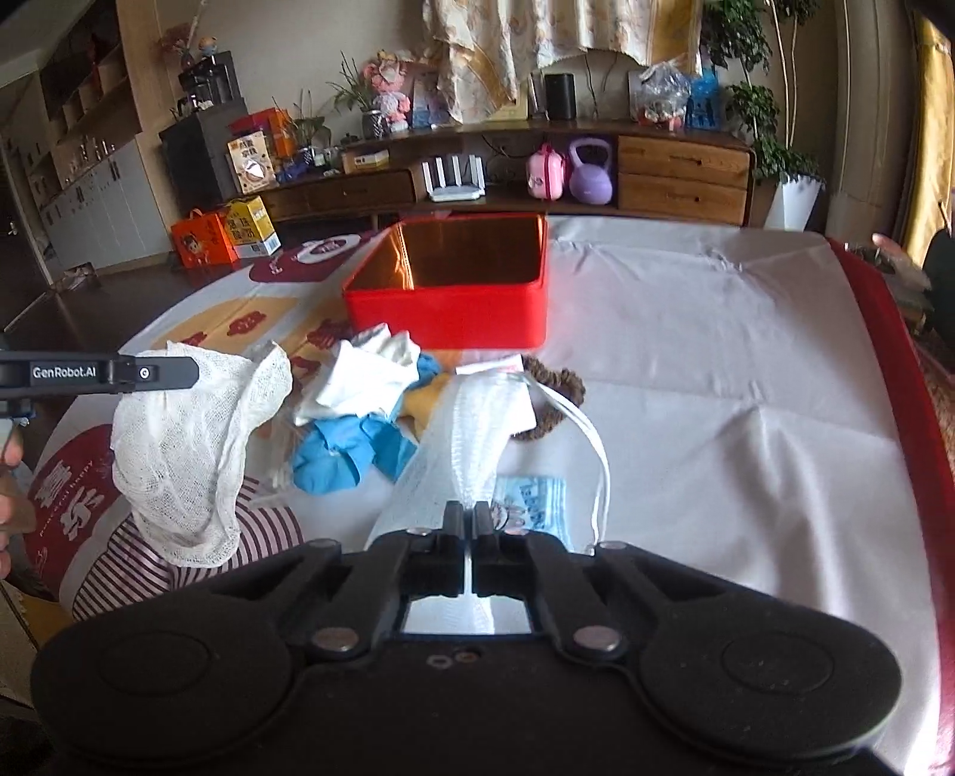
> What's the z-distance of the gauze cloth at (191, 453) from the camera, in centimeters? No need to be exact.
22 centimeters
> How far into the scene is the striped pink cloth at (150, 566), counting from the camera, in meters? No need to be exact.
0.25 meters
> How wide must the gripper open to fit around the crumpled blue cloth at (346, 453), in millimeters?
48 millimeters
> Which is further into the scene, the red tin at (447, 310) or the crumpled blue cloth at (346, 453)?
the red tin
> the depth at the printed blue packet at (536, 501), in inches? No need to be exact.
10 inches
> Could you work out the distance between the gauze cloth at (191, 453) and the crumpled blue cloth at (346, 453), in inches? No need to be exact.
4 inches
